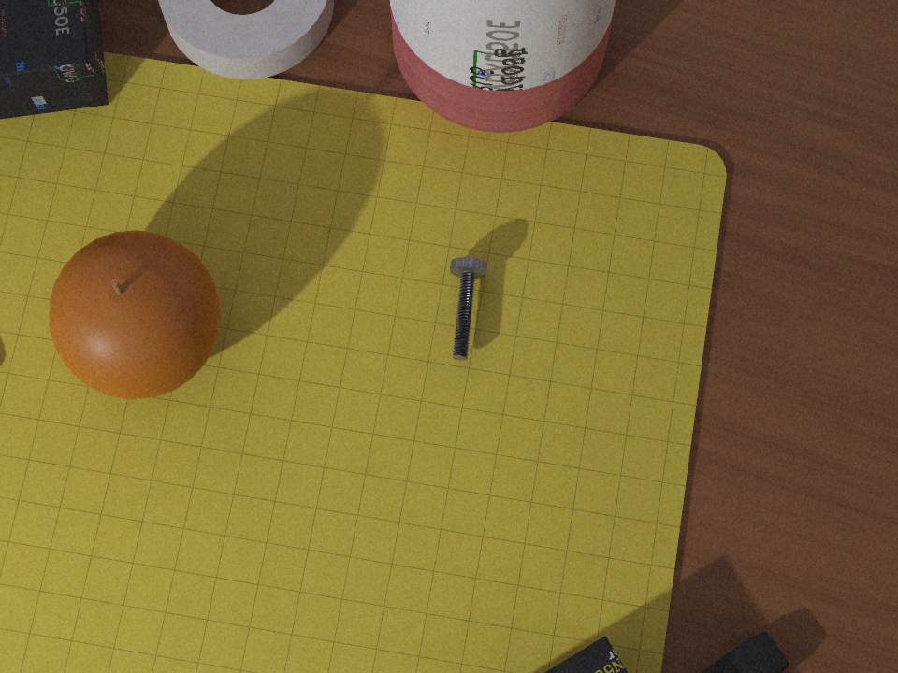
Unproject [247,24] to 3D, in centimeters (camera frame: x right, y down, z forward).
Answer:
(-8.0, -12.4, 65.2)

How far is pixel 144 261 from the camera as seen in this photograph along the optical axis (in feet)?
1.921

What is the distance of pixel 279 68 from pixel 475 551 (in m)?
0.211

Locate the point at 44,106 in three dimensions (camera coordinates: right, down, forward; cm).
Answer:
(-16.2, -9.2, 65.5)

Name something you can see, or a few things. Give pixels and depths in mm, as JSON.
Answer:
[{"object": "bolt", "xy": [465, 300], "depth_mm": 630}]

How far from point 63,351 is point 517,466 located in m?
0.174

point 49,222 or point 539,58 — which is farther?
point 49,222

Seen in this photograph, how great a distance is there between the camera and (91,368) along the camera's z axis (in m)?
0.587

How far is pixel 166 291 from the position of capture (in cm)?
58.3

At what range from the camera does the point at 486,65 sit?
0.601 m

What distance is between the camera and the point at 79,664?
60.1 centimetres

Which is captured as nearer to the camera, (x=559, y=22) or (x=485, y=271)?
(x=559, y=22)

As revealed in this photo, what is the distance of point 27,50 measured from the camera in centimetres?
62.7

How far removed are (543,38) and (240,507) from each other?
207 mm

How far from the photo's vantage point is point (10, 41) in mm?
628

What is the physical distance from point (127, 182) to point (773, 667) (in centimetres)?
31.2

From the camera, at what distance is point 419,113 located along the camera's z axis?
2.171 feet
